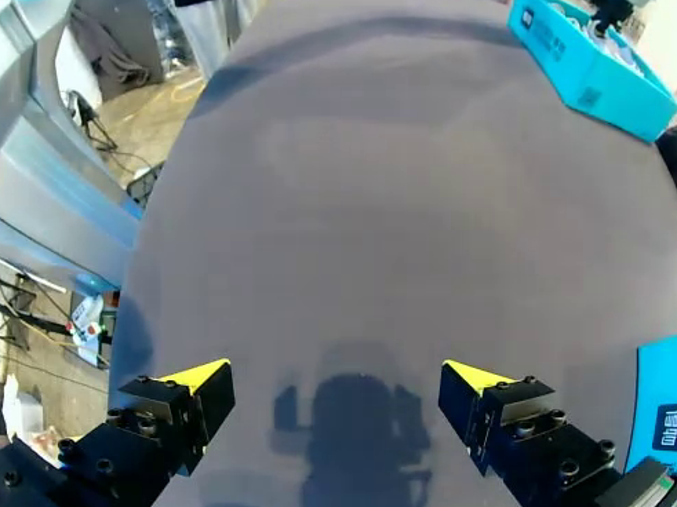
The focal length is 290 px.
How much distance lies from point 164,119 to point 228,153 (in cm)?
182.4

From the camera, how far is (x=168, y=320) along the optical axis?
0.867ft

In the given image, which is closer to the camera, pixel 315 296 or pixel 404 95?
pixel 315 296

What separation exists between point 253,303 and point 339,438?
0.15 meters

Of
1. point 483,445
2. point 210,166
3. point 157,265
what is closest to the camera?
point 483,445

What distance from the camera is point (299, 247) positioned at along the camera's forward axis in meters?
0.28

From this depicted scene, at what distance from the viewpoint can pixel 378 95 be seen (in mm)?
361

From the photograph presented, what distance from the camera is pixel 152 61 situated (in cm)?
171.2

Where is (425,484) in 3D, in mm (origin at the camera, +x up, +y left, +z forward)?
(-204, -78, 188)

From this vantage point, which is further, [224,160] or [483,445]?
[224,160]

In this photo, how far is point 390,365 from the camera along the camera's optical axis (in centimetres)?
23.4

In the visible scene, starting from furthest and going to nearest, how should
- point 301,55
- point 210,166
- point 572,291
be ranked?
point 301,55, point 210,166, point 572,291

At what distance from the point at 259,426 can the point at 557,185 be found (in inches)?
17.12

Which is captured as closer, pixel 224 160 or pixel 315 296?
pixel 315 296

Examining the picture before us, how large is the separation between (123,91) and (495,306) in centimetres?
326.7

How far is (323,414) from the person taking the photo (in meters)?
0.22

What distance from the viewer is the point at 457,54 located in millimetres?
403

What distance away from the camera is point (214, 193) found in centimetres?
31.9

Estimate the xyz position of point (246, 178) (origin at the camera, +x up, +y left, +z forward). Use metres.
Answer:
(0.089, 0.109, 0.322)

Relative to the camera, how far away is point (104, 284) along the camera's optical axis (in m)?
0.59

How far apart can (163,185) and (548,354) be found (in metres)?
0.50

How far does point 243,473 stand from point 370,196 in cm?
30.7

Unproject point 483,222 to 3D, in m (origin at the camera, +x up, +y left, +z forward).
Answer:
(0.033, -0.152, 0.277)
